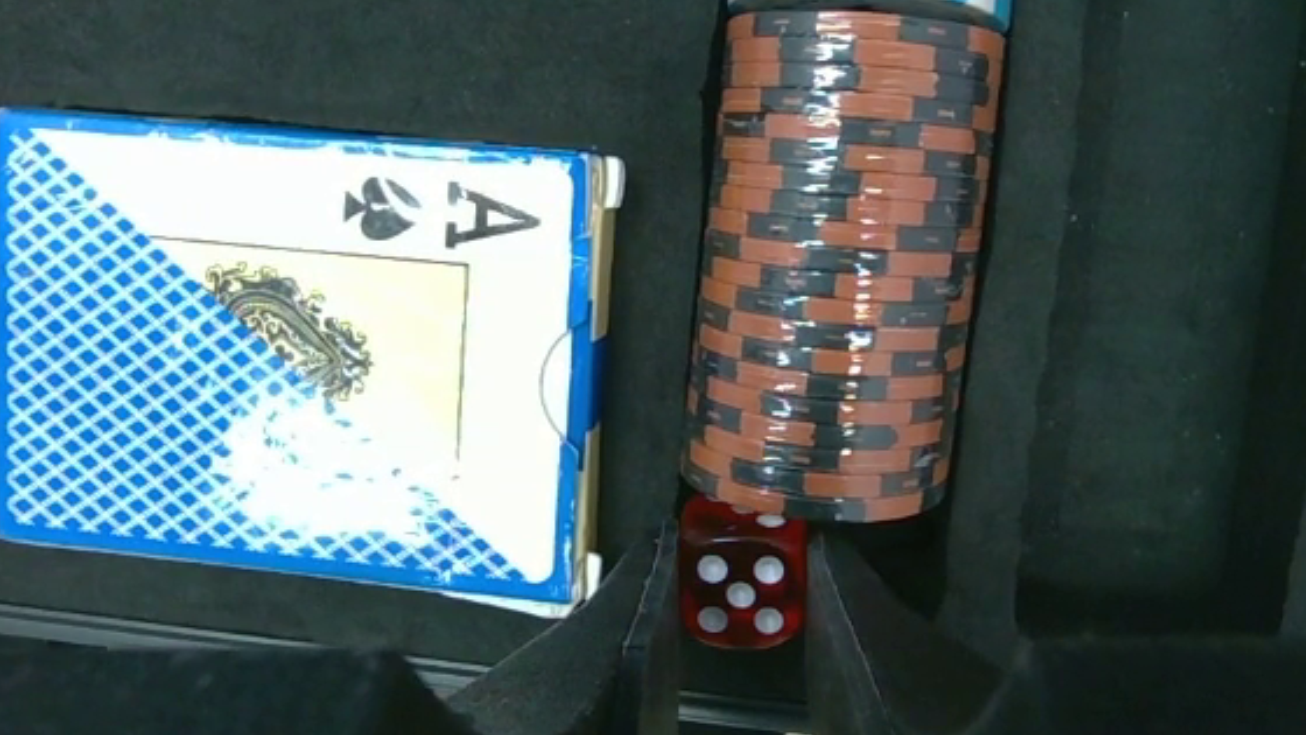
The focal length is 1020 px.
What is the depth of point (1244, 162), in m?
0.17
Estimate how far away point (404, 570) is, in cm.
14.7
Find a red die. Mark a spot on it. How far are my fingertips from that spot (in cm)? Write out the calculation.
Where the fingertips would meet: at (743, 540), depth ≈ 14.6 cm
Red die: at (738, 544), depth ≈ 13.8 cm
Forward = object depth - fingertip depth = 13.8 - 14.6 = -0.8 cm
Right of the fingertips ≈ -0.1 cm
Down from the fingertips ≈ -0.1 cm
Straight-line distance = √(forward² + right² + down²) = √((-0.8)² + (-0.1)² + (-0.1)²) = 0.8 cm
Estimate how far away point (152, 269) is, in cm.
14.5
